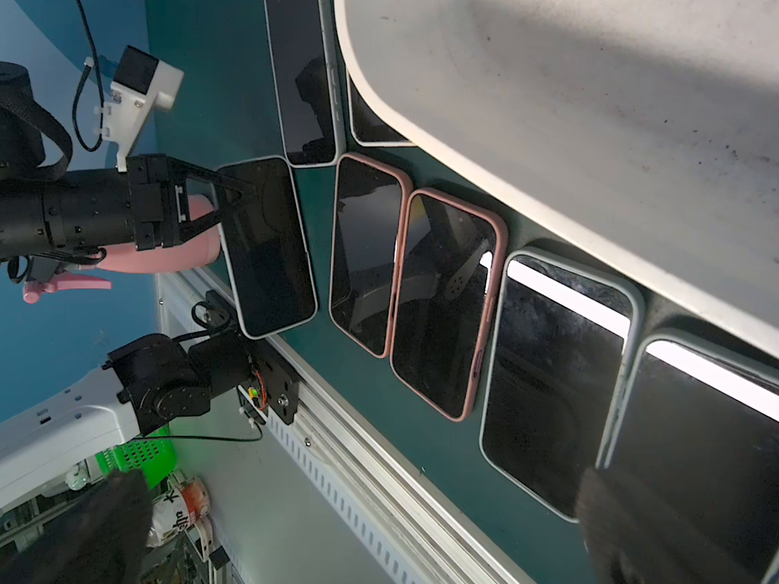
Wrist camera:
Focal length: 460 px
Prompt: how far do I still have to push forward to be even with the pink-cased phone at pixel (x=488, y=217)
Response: 194 mm or so.

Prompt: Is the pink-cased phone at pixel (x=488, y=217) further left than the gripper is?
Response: No.

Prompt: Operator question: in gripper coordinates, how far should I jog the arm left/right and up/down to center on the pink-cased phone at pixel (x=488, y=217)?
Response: Move 79 mm right and 23 mm down.

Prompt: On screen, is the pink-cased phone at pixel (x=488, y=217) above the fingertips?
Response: Yes.

